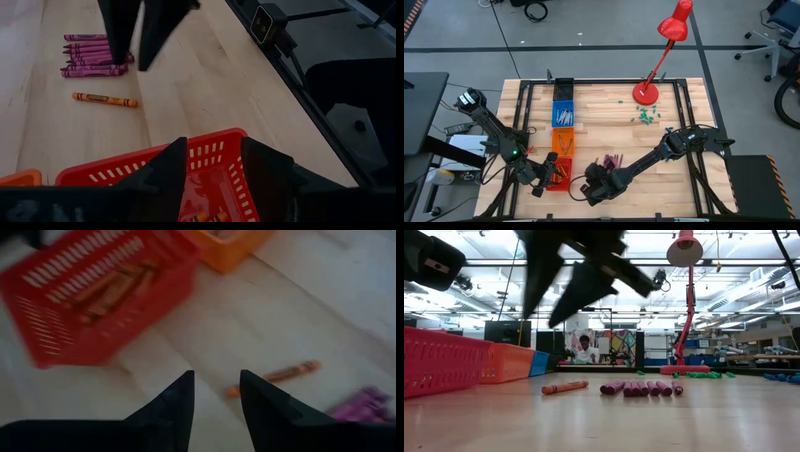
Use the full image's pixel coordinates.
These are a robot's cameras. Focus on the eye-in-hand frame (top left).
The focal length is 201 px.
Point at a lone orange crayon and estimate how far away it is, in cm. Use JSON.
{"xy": [105, 99], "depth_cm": 25.4}
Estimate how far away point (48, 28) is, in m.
0.334
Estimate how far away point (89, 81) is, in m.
0.275
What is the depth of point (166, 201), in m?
0.062
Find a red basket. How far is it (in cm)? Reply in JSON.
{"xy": [204, 153], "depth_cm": 19.1}
